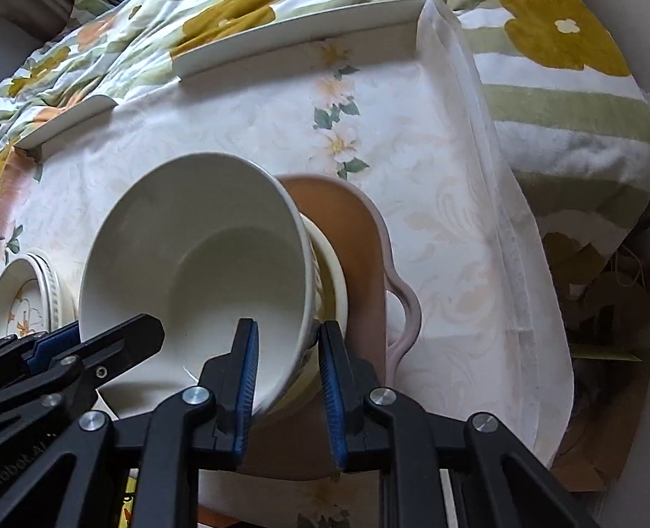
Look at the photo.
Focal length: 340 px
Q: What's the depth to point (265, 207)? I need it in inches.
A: Point (265, 207) sits about 5.6in away.
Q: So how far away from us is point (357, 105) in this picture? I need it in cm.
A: 23.4cm from the camera.
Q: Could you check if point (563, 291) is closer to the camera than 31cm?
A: no
